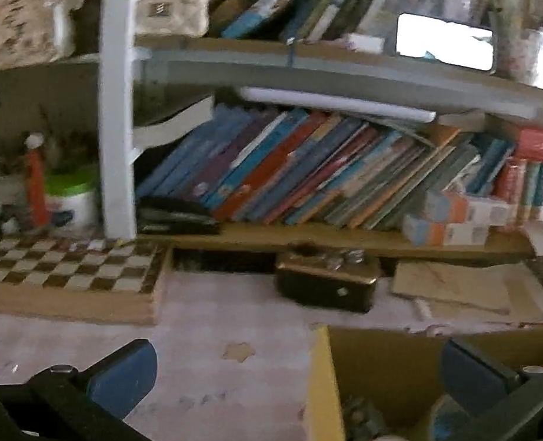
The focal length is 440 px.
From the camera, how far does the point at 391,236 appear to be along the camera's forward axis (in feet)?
2.368

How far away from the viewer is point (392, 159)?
2.301 ft

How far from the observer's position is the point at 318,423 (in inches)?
11.28

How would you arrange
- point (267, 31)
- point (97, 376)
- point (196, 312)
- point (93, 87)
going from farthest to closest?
point (93, 87), point (267, 31), point (196, 312), point (97, 376)

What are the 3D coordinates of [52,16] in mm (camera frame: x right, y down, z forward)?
(-295, -273, 492)

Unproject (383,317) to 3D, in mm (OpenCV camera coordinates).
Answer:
(148, 129, 561)

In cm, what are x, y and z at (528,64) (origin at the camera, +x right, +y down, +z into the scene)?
(39.0, -24.5, 56.4)

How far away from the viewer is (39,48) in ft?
1.657

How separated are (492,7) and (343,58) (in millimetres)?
287

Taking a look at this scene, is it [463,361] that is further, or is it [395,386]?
[395,386]

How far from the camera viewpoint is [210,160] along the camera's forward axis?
2.236 feet

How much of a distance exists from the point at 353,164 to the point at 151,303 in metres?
0.387

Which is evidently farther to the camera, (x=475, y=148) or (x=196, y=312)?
(x=475, y=148)

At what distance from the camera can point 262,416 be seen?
385 mm

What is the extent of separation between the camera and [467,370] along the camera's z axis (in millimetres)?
115

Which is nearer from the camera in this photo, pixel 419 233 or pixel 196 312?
pixel 196 312

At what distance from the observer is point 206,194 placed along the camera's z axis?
69.7 cm

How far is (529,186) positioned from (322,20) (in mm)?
486

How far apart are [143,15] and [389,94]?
43.7 cm

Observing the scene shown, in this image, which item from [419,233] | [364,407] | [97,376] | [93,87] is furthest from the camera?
[93,87]

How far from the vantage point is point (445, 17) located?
1.946 ft

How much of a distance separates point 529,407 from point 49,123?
0.900m

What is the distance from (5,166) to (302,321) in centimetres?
62.1
